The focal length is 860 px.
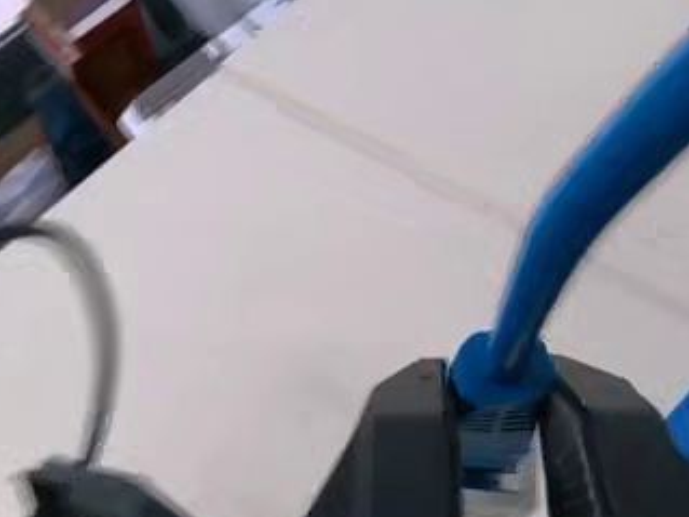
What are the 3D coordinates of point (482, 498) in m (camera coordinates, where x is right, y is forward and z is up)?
(0.016, 0.097, -0.028)

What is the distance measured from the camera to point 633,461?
70mm

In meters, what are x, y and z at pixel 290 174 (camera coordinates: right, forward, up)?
(-0.033, 0.546, 0.053)

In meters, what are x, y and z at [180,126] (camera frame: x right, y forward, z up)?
(-0.133, 0.715, 0.107)

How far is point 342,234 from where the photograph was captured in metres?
0.46

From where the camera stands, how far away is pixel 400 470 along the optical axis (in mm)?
70

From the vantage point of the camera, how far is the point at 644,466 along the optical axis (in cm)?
7.0

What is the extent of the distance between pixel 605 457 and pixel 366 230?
38.0 centimetres

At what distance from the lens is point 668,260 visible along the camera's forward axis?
0.32m

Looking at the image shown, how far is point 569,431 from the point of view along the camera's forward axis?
3.05 inches

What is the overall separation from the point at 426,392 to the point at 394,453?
0.040 ft

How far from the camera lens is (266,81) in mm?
679

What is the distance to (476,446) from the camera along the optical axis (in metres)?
0.09

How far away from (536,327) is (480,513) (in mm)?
32

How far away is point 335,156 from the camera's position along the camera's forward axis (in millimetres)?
527
